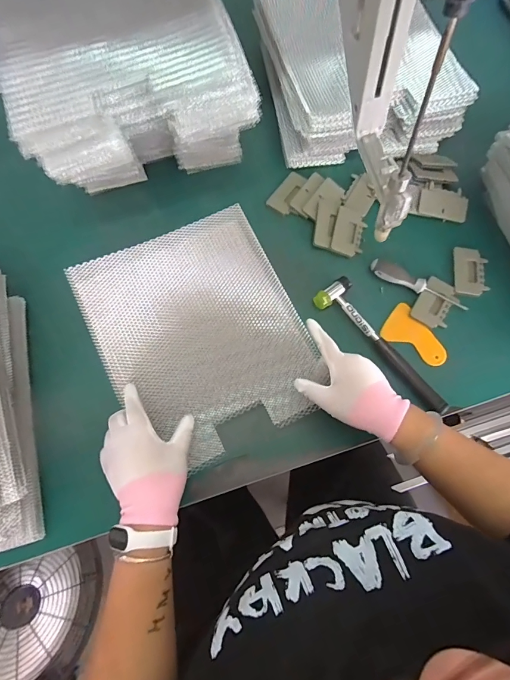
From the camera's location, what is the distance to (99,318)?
0.50m

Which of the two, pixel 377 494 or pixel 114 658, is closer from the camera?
pixel 114 658

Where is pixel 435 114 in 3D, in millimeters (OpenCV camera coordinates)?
(300, -376, 612)

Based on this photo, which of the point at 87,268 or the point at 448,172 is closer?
the point at 87,268

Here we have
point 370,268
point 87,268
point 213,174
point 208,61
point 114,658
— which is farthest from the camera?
point 213,174

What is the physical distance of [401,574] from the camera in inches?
10.90

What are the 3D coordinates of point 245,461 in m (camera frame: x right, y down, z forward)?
(-0.013, 0.166, 0.502)

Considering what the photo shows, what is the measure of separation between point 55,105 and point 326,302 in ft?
1.40

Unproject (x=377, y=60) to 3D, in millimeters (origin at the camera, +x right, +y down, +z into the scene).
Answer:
(69, -158, 207)

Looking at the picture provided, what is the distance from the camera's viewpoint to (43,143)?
17.20 inches

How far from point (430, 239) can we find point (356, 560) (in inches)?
20.38

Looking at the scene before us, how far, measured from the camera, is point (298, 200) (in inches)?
24.52

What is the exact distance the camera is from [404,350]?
0.56m

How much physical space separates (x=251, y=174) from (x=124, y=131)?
24.0 centimetres

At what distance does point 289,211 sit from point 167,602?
57.3cm

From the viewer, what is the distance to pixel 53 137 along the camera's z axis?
43.6 centimetres

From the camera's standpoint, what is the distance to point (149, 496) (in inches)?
15.79

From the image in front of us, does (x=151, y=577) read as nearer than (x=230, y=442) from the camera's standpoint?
Yes

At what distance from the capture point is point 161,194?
0.65m

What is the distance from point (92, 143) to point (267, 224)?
0.938 ft

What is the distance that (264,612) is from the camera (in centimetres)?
26.4

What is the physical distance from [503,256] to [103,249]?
0.67 m

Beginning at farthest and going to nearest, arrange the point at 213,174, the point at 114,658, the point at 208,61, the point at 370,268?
1. the point at 213,174
2. the point at 370,268
3. the point at 208,61
4. the point at 114,658
